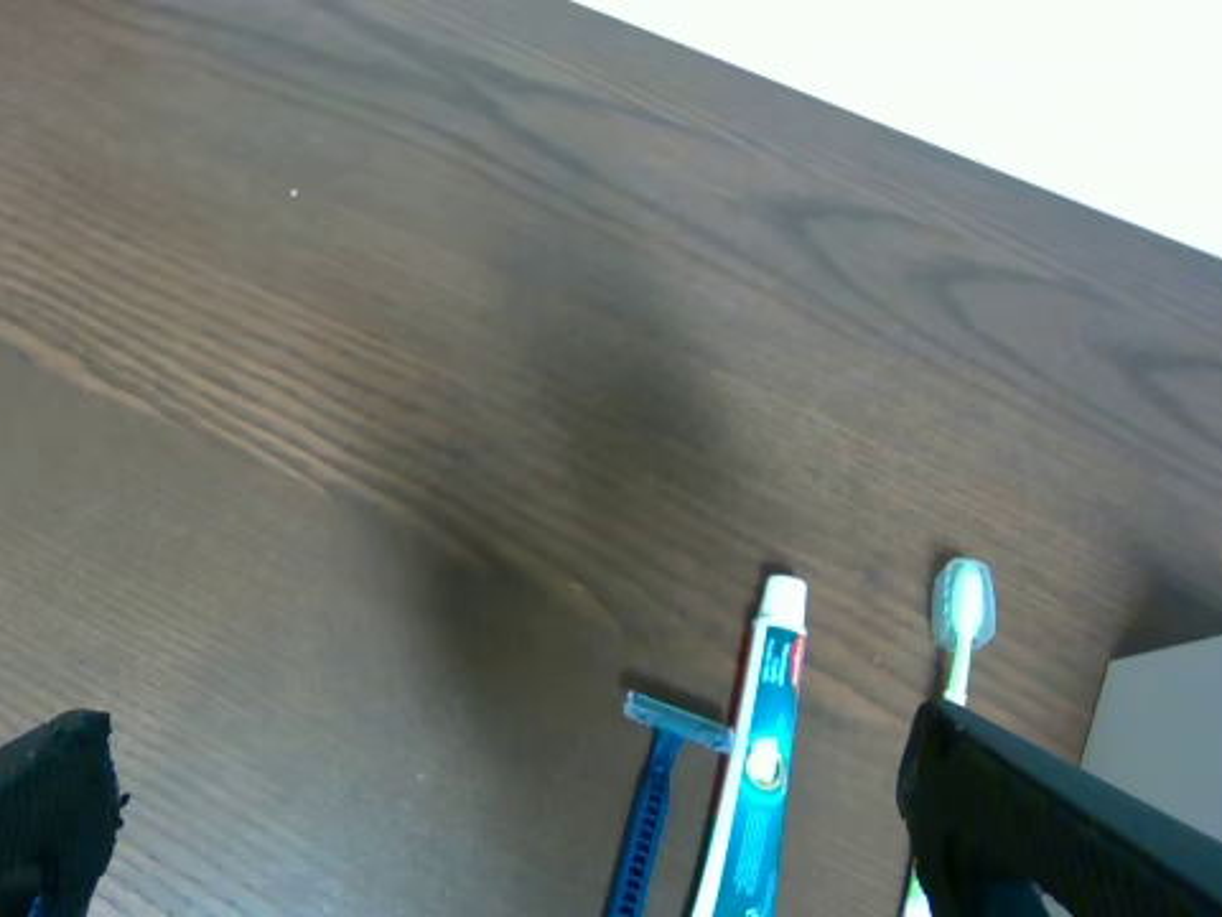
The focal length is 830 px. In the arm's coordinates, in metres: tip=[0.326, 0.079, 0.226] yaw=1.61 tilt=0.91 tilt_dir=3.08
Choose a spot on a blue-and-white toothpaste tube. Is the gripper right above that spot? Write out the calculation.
Blue-and-white toothpaste tube: at (767, 704)
Where the gripper would land: (408, 822)
Gap right in the image: about 0.137 m
Gap up in the image: about 0.043 m
Image right, in the arm's axes = (cos(yaw), sin(yaw)) = (cos(1.61), sin(1.61)) = (-0.039, 0.999)
Image up, in the arm's axes = (-sin(yaw), cos(yaw)) = (-0.999, -0.039)
Move = gap right * image right + gap up * image up = 0.137 * (-0.039, 0.999) + 0.043 * (-0.999, -0.039) = (-0.048, 0.135) m
New position = tip + move = (0.326, 0.079) + (-0.048, 0.135) = (0.278, 0.214) m
Distance to move = sqrt((-0.048)^2 + 0.135^2) = 0.143 m
Lined up (within 0.02 m)? 0.143 >= 0.02, so no
